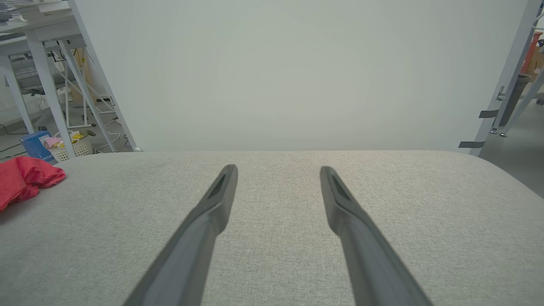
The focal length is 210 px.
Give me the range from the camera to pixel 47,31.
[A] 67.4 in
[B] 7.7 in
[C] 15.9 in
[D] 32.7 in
[D] 32.7 in
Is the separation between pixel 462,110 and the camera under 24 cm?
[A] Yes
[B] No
[B] No
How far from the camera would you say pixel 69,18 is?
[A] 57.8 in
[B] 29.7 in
[B] 29.7 in
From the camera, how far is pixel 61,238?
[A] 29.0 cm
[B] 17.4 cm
[A] 29.0 cm
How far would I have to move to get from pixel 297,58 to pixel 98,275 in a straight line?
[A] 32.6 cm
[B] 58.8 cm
[B] 58.8 cm
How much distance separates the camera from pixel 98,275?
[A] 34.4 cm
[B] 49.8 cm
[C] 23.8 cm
[C] 23.8 cm
